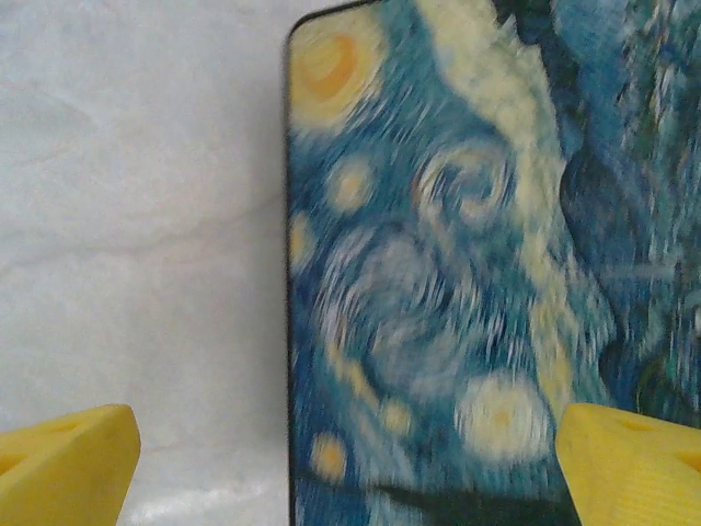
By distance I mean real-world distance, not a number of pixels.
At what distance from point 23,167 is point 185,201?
0.07m

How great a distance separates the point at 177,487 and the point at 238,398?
0.182 feet

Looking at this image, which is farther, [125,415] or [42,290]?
[42,290]

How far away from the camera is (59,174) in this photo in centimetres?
20.6

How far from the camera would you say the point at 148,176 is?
0.22 metres

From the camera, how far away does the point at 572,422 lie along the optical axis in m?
0.09

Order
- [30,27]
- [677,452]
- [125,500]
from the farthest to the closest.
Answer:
[125,500], [30,27], [677,452]

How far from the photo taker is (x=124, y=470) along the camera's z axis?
0.09 metres

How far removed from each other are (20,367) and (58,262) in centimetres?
5.3

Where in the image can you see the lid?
(438,274)

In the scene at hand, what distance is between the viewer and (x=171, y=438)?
227 mm

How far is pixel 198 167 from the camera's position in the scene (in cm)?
22.7

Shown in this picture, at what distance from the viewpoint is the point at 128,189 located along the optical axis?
0.709 feet

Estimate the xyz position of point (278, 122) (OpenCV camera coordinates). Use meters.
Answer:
(-0.037, -0.079, 0.240)

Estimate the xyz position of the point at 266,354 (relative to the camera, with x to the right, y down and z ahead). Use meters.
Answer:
(-0.044, 0.051, 0.242)

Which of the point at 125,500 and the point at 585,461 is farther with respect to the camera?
the point at 125,500

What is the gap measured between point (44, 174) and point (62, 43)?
2.51 inches

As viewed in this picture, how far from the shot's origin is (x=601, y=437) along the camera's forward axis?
78mm
